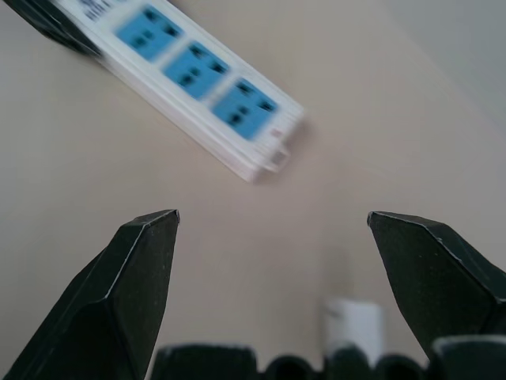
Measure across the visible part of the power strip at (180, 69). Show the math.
Actual size ≈ 6.5 cm
Edges: (152, 105), (208, 34)
Apparent size = √((208 − 152)² + (105 − 34)²) = 90 px
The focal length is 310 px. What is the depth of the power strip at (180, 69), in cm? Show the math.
Distance = focal length × actual size / apparent size = 310 × 6.5 / 90 = 22.4 cm
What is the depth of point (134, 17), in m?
0.216
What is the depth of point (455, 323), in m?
0.065
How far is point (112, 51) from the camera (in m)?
0.209
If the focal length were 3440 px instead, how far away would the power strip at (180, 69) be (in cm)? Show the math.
Distance = focal length × actual size / apparent size = 3440 × 6.5 / 90 = 248.4 cm
